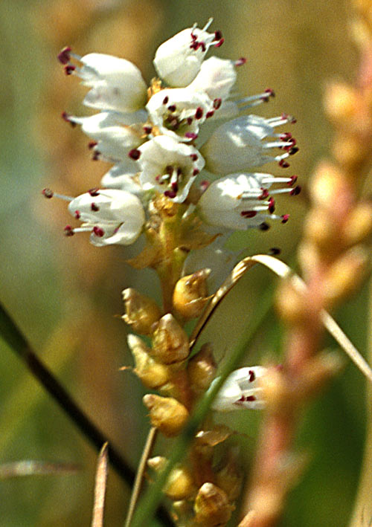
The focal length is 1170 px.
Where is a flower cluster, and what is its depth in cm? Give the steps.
Pixel: (176, 142)
Endpoints: (65, 113), (299, 189)
Apparent size = sqrt((299 - 65)^2 + (189 - 113)^2) = 246 px
Actual size: about 1.2 cm
Depth = focal length * actual size / apparent size = 1170 * 1.2 / 246 = 5.7 cm
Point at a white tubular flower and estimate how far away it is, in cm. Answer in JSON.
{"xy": [106, 215], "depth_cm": 5.8}
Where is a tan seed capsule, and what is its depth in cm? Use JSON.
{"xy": [147, 364], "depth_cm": 5.2}
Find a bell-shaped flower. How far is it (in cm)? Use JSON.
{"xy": [243, 201], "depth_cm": 5.7}
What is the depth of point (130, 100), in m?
0.06
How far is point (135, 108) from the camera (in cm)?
5.9
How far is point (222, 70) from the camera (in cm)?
5.7
